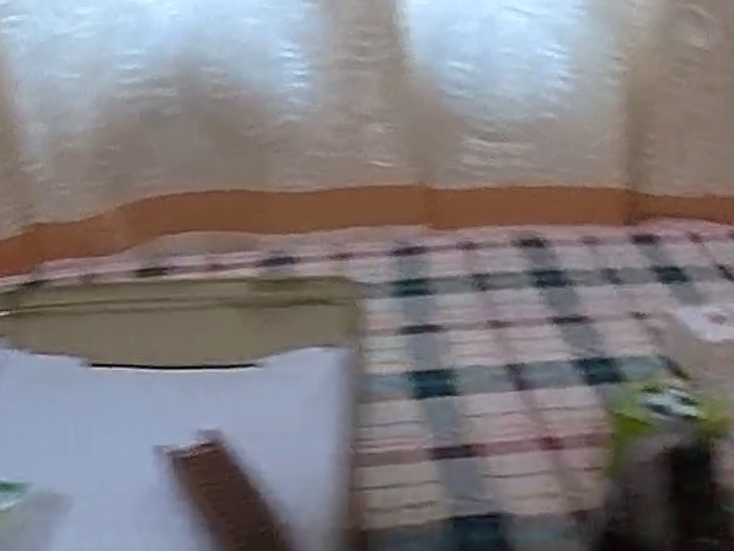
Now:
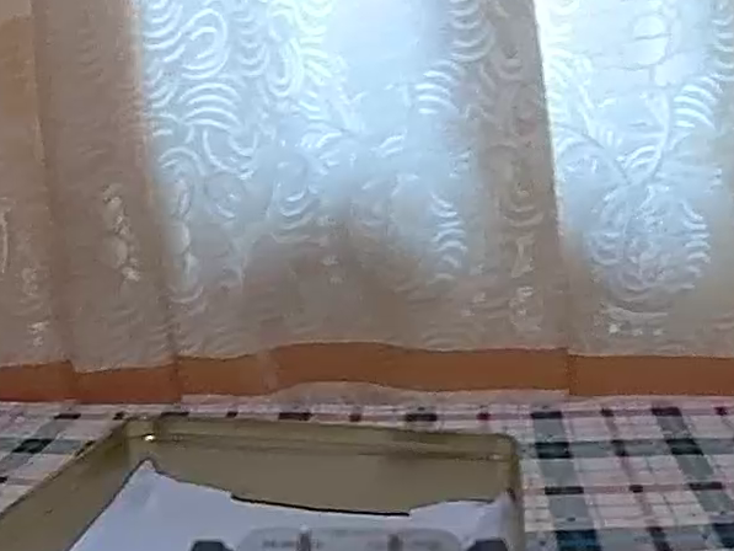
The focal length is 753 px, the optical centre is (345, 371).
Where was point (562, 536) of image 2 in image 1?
[416, 377]
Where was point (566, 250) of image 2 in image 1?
[416, 83]
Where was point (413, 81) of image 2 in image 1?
out of view
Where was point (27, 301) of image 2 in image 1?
out of view
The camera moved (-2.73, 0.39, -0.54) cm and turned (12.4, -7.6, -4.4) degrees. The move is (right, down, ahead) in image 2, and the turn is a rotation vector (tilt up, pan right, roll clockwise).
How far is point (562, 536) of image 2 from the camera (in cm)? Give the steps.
Match in image 1: (416, 377)
Lens distortion: too large to triangulate
Estimated depth ≈ 35.0 cm
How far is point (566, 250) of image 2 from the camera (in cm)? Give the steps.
Match in image 1: (416, 83)
Lens distortion: too large to triangulate
Estimated depth ≈ 50.1 cm
